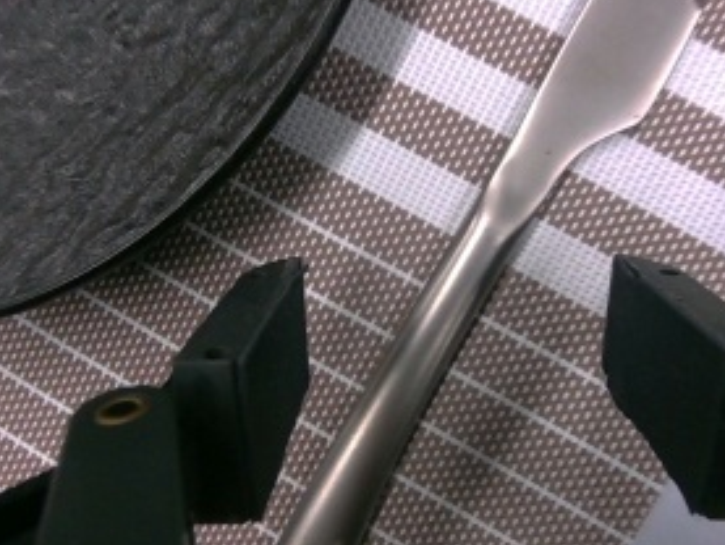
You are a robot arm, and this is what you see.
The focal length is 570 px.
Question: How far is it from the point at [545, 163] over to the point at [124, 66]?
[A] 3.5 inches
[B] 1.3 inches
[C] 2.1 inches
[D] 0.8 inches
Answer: [A]

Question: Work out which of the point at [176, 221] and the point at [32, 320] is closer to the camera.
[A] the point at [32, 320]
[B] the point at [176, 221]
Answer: [B]

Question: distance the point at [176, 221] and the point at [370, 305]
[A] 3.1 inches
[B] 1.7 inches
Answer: [B]

